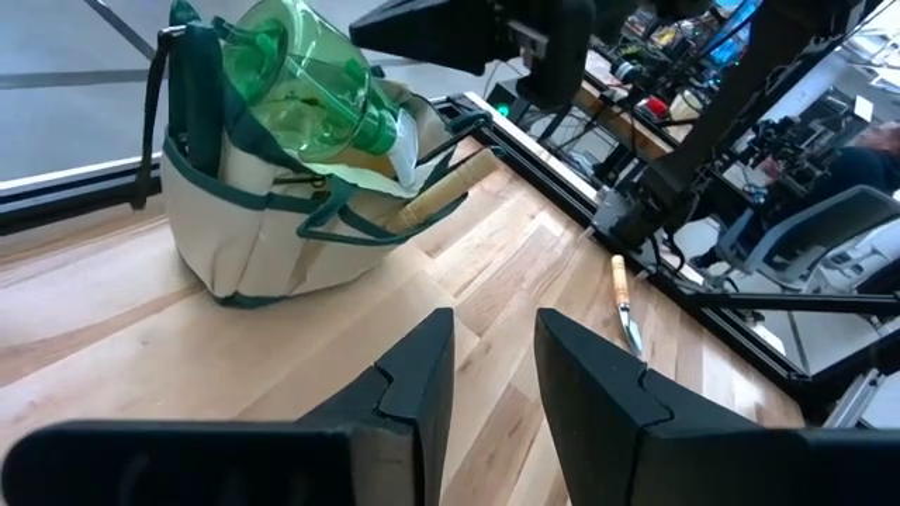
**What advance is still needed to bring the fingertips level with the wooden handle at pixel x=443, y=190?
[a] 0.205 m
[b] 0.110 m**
[a] 0.205 m

